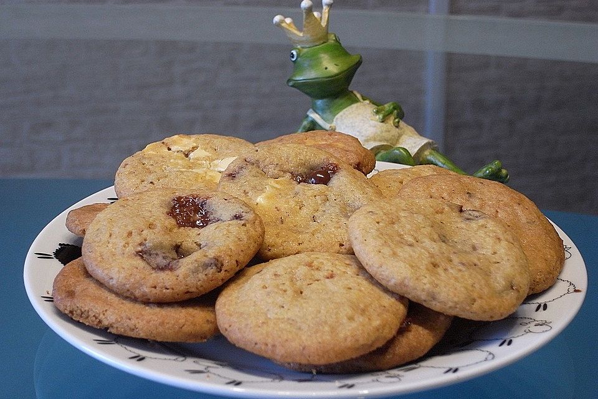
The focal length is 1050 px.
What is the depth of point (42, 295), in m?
0.490
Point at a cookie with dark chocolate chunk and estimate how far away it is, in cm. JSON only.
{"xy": [170, 243], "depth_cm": 49.2}
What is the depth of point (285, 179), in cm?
54.7
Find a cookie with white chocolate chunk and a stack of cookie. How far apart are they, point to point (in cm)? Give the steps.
Cookie with white chocolate chunk: at (299, 197), depth ≈ 53.3 cm
Stack of cookie: at (304, 250), depth ≈ 50.4 cm
Offset across the image ≈ 2.6 cm
Depth offset = 53.3 − 50.4 = 2.9 cm
Distance = √(offset across the image² + depth offset²) = √(2.6² + 2.9²) = 3.9 cm
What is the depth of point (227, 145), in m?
0.609
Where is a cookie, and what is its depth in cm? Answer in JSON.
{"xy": [309, 308], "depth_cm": 45.3}
